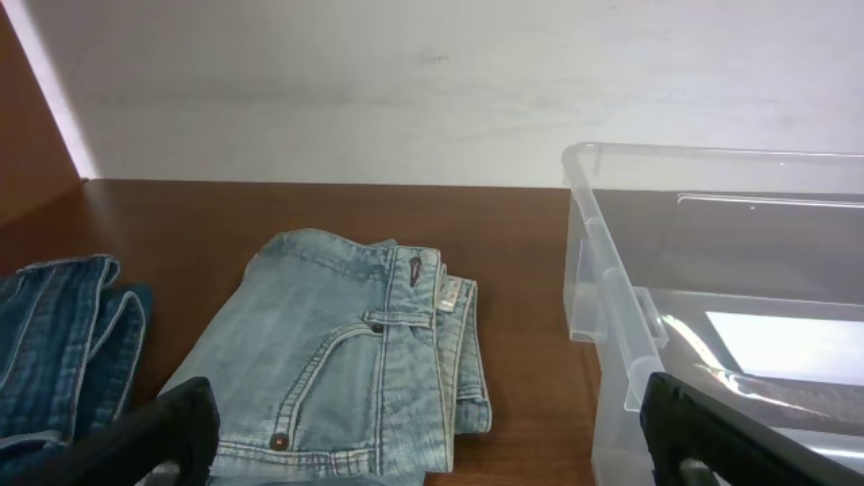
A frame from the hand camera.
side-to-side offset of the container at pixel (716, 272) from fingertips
Right 0.250 meters

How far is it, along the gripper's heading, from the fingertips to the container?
0.265 meters

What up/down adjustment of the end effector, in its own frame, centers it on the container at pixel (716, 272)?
Down 0.119 meters

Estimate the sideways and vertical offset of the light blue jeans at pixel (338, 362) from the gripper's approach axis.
Left 0.063 meters / down 0.126 meters

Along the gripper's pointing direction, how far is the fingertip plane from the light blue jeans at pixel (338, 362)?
0.156 meters

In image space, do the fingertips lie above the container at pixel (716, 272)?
No

